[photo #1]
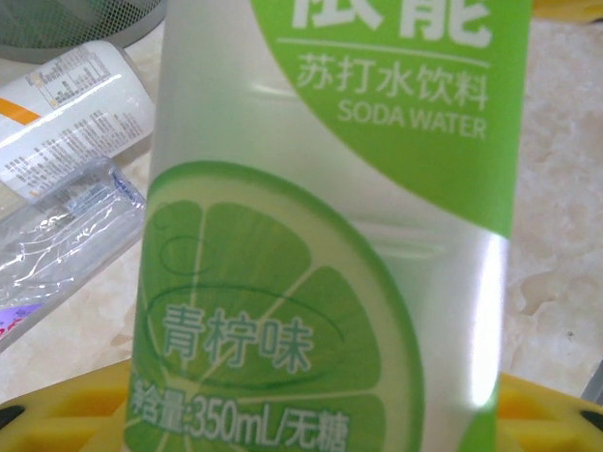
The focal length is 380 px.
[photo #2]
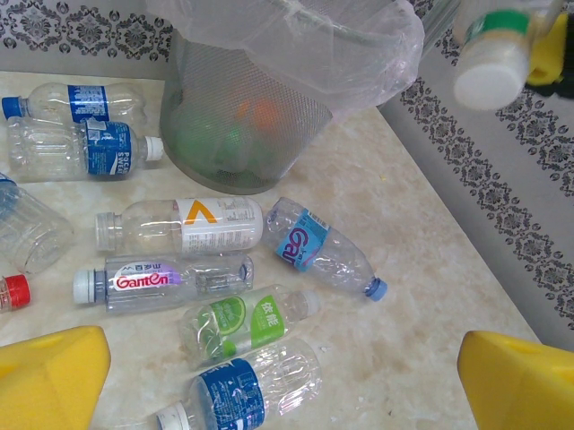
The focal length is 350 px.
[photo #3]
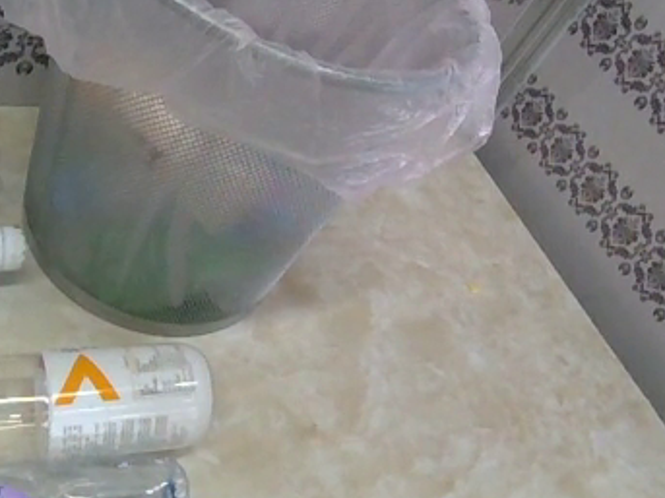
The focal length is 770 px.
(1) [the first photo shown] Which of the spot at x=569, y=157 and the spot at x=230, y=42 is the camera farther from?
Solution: Farther: the spot at x=569, y=157
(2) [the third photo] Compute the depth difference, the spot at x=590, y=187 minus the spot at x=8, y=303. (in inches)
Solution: Roughly 12.9 in farther from the camera.
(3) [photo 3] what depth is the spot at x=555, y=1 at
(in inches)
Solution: Roughly 32.9 in.
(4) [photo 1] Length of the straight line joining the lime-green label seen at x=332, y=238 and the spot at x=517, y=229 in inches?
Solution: ~13.1 in
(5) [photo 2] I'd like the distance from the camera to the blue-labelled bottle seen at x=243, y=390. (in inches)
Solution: The camera is 12.7 in from the blue-labelled bottle seen at x=243, y=390.
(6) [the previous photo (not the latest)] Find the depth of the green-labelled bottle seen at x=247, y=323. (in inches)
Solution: 14.2 in or so.
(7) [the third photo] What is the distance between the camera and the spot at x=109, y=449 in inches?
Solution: It's roughly 18.0 in from the lens.
